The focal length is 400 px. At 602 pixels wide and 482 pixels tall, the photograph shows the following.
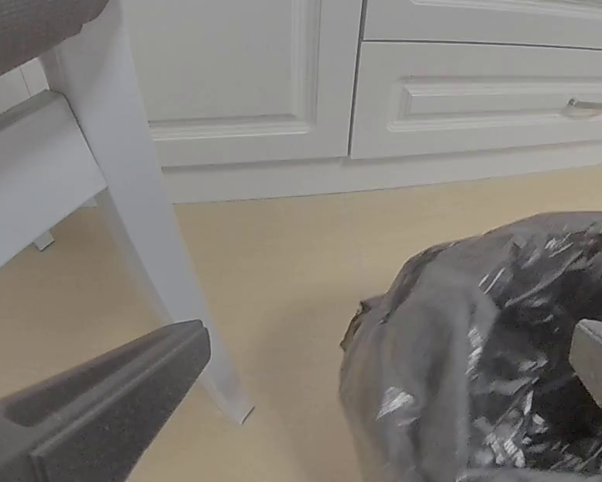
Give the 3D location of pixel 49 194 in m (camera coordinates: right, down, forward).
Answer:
(-0.087, -0.012, 0.131)

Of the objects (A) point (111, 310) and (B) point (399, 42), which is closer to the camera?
(B) point (399, 42)

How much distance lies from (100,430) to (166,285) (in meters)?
0.149

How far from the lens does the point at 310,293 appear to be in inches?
20.75

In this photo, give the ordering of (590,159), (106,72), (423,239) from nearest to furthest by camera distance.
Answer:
(106,72)
(423,239)
(590,159)

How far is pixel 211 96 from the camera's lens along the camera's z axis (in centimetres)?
45.9

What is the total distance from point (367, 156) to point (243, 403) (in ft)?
1.148

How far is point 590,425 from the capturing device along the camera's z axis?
0.803 feet

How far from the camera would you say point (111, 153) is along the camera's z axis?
0.145 metres

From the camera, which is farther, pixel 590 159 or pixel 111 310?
pixel 590 159

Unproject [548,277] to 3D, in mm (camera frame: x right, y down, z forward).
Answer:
(161, 31, 239)

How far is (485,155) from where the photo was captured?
0.586 metres

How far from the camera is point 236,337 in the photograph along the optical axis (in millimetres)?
492

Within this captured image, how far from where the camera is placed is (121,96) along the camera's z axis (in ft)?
0.440

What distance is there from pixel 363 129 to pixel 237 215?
0.225 m

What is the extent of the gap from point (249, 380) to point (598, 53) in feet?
2.081

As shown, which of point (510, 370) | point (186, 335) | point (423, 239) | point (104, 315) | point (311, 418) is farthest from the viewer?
point (423, 239)

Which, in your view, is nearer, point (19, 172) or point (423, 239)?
point (19, 172)

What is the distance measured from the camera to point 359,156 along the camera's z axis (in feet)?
1.809

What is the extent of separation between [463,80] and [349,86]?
15.5cm

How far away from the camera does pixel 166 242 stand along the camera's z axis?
0.198 metres

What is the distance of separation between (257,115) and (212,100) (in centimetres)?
5.9

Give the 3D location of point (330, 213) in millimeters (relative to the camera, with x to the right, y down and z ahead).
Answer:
(43, -40, 604)
